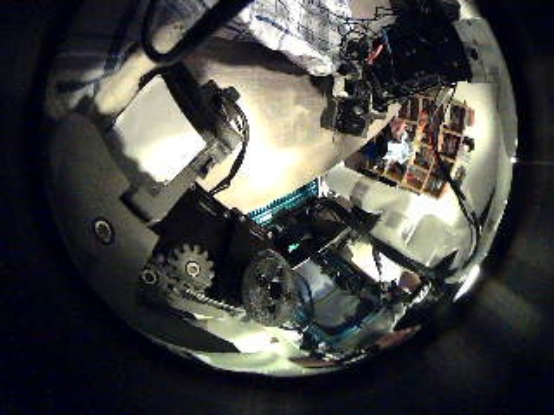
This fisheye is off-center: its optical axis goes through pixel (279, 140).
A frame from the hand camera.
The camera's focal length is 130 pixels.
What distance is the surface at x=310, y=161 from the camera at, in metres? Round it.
About 0.26 metres.

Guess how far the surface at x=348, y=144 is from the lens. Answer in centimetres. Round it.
About 32 centimetres.

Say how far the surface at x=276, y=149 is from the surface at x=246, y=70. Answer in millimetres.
About 128 millimetres.

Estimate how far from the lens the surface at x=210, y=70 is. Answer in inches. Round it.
About 5 inches.

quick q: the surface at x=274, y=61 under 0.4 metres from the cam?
Yes.

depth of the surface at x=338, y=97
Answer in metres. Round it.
About 0.21 metres.

